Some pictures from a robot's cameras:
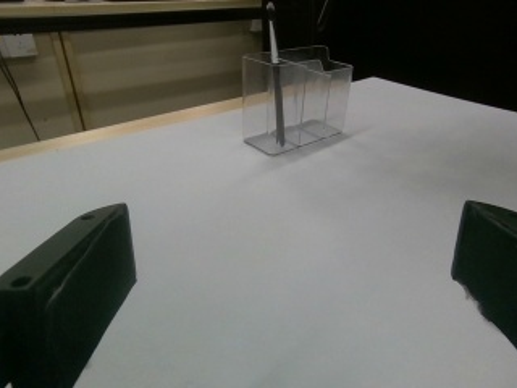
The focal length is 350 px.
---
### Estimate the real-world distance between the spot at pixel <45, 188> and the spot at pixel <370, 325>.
30.7 cm

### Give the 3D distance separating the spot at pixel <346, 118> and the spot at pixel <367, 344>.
37.3 cm

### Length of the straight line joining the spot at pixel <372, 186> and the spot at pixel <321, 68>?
18.2 cm

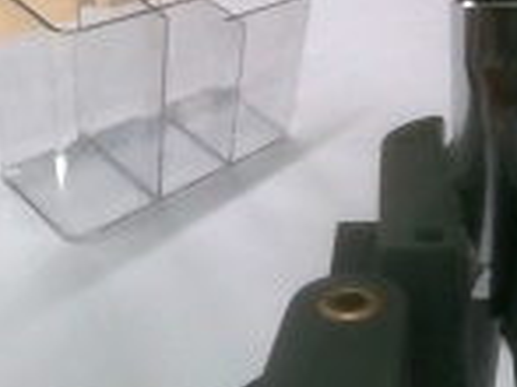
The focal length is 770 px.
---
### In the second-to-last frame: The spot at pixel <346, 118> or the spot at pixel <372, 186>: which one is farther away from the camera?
the spot at pixel <346, 118>

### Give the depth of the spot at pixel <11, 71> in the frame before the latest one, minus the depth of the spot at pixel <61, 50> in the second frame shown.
92.9 cm

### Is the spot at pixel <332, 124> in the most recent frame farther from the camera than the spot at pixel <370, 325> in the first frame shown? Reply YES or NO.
YES

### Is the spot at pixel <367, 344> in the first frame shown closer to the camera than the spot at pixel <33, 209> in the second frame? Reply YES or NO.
YES

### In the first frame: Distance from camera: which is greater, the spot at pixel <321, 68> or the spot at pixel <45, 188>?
the spot at pixel <321, 68>

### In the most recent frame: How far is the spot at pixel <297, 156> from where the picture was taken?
39.1 cm

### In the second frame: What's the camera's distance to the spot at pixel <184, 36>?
30.5 cm

